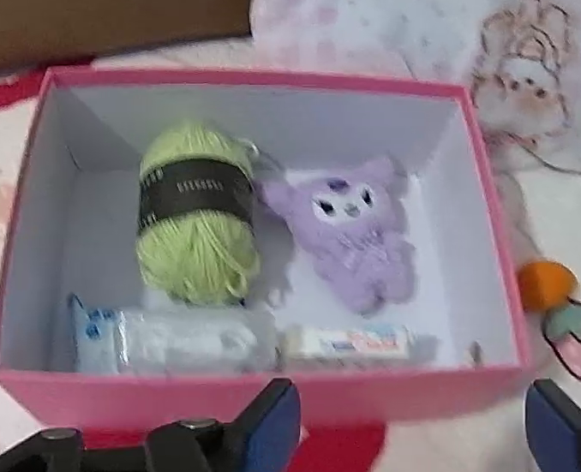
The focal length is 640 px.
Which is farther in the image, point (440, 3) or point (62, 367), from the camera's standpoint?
point (440, 3)

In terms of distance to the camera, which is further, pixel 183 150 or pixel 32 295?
pixel 183 150

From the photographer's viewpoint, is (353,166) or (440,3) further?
(353,166)

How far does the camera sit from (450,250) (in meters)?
0.446

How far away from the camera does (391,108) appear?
43.8 cm

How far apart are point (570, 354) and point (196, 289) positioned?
0.275m

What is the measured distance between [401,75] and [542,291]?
0.612ft

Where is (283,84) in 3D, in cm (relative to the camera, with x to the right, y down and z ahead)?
(-0.6, -10.0, 41.7)

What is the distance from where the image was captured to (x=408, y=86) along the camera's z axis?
1.382ft

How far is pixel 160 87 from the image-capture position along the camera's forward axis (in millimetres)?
413

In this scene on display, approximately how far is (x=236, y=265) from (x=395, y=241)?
4.71 inches

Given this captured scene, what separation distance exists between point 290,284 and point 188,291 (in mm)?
80

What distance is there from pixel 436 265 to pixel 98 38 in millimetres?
333

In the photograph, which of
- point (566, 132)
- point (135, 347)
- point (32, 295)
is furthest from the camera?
point (566, 132)

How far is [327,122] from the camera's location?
0.453 meters

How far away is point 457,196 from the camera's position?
0.437 meters

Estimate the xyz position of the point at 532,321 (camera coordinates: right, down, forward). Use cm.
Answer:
(18.0, 6.5, 45.3)

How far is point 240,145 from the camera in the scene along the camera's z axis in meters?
0.462

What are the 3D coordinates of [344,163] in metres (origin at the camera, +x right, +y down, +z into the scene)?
(0.041, -0.056, 0.493)

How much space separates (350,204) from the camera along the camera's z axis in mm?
446

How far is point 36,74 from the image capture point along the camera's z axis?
0.523 m

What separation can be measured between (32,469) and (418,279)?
15.65 inches

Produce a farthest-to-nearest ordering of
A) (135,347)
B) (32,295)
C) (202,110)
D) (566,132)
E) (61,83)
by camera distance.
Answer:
(566,132), (202,110), (61,83), (32,295), (135,347)
